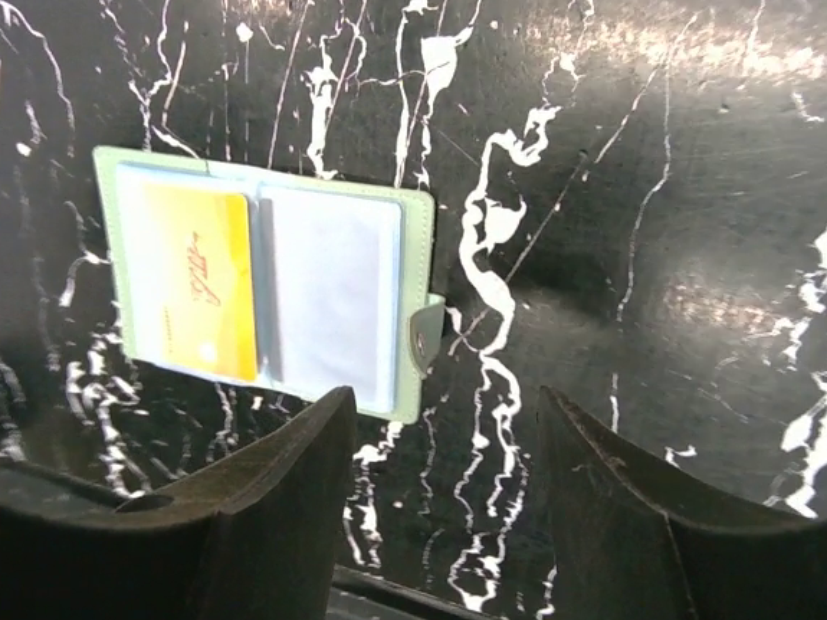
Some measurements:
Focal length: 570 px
If a gripper is opened to exactly fit the tan-orange credit card @ (202,225) and then used on the card holder @ (330,265), would the opening be too wide or too narrow?
=> Too narrow.
If the camera can't move and both are equally far away, which of the card holder @ (330,265) or the tan-orange credit card @ (202,225) would need a more telephoto setting to fill the picture?
=> The tan-orange credit card.
